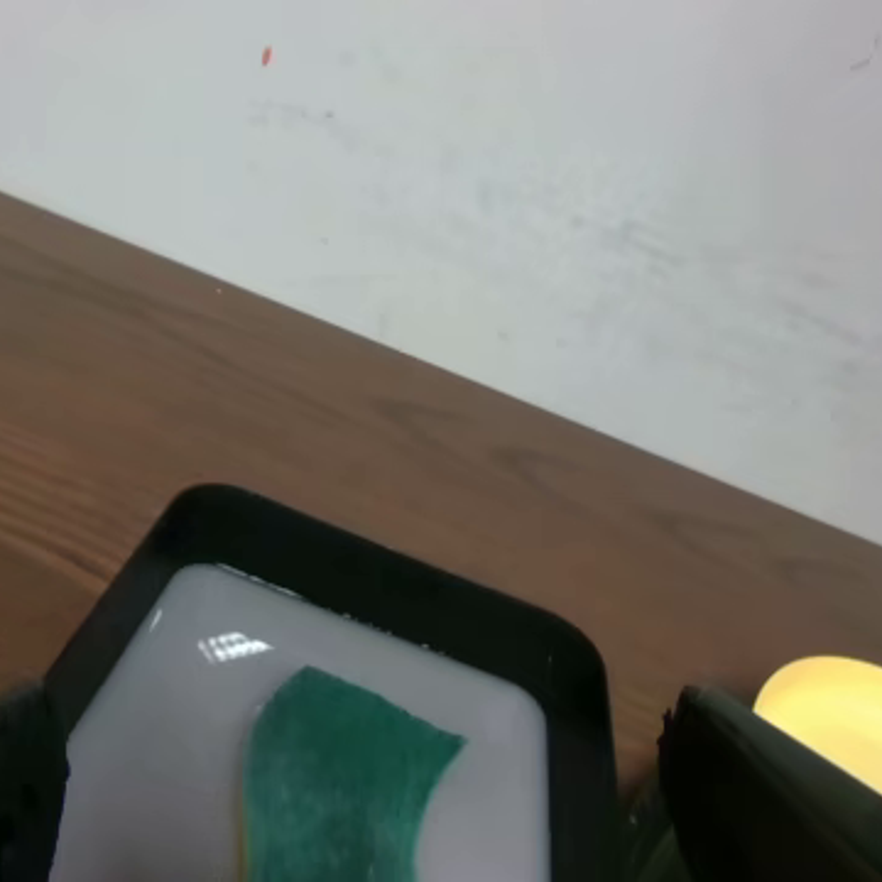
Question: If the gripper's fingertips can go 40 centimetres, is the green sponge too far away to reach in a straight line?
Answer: Nope.

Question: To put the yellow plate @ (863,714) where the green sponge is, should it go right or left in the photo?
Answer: Left.

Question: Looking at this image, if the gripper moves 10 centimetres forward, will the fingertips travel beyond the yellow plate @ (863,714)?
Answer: Nope.

